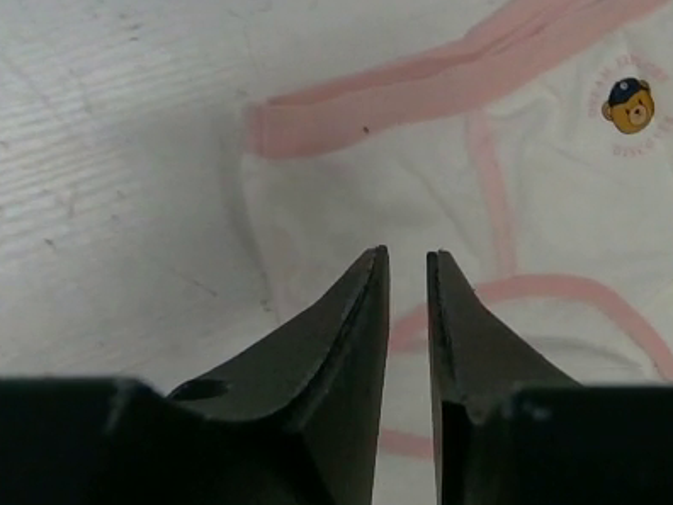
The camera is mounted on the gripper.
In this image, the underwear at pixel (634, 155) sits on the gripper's right.
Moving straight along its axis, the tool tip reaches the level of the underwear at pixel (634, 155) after 9.6 centimetres.
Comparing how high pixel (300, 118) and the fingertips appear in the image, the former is higher.
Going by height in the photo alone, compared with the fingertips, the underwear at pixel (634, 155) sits higher.
